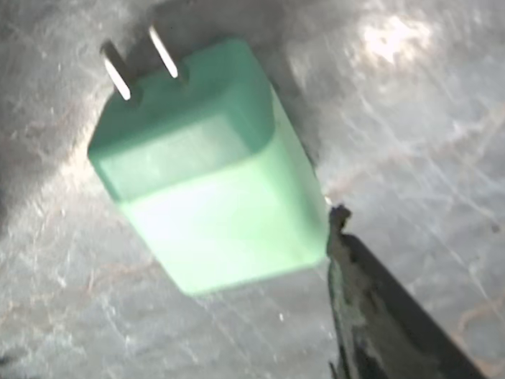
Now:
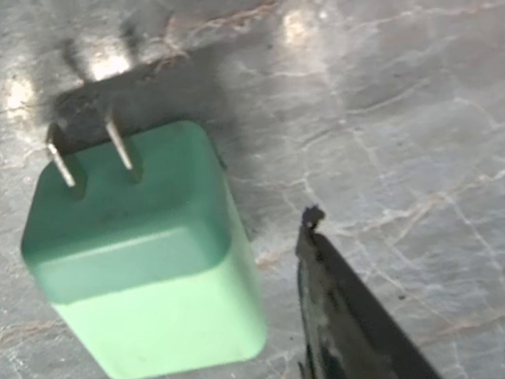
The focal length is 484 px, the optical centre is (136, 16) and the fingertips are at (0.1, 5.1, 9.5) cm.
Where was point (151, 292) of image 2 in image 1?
[202, 185]
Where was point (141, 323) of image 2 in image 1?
[200, 225]
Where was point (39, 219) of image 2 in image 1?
[100, 130]
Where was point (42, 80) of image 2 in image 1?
[101, 15]
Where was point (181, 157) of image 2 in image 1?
[222, 63]
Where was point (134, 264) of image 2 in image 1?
[183, 156]
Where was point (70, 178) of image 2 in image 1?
[126, 93]
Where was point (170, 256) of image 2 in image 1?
[214, 145]
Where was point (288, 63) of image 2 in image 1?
out of view
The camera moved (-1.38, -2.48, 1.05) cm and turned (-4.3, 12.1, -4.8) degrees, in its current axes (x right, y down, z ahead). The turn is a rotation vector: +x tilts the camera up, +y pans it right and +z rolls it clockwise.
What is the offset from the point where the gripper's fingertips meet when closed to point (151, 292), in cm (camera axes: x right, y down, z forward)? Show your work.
Match in image 1: (202, 185)
Lens distortion: small
Corrected for the turn = (202, 185) rotated by (4.3, -12.1, 4.8) degrees = (87, 145)
Disparity in y = 145 − 292 = -147 px
Pixels from centre = 145 − 16 = 129 px
Depth = (focal length × move down − pixels from centre × move ahead) / disparity = (484 × (-2.48) − 129 × 1.05) / (-147) = (-1200.32 − 135.45) / (-147) = -1335.77 / (-147) = 9.1 cm
Right of the camera ≈ 0.3 cm
Down from the camera ≈ 4.9 cm
From the fingertips = (right, down, depth) − fingertips = (0.3, 4.9, 9.1) − (0.1, 5.1, 9.5) = (0.2, -0.2, -0.4) cm
Between the fingers? yes
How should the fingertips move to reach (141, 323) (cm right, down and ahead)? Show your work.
Match in image 1: (200, 225)
Lens distortion: small
Corrected for the turn = (200, 225) rotated by (4.3, -12.1, 4.8) degrees = (81, 183)
Disparity in y = 183 − 323 = -140 px
Pixels from centre = 183 − 16 = 167 px
Depth = (focal length × move down − pixels from centre × move ahead) / disparity = (484 × (-2.48) − 167 × 1.05) / (-140) = (-1200.32 − 175.35) / (-140) = -1375.67 / (-140) = 9.8 cm
Right of the camera ≈ 0.1 cm
Down from the camera ≈ 5.8 cm
From the fingertips = (right, down, depth) − fingertips = (0.1, 5.8, 9.8) − (0.1, 5.1, 9.5) = (0.0, 0.7, 0.3) cm
Between the fingers? yes
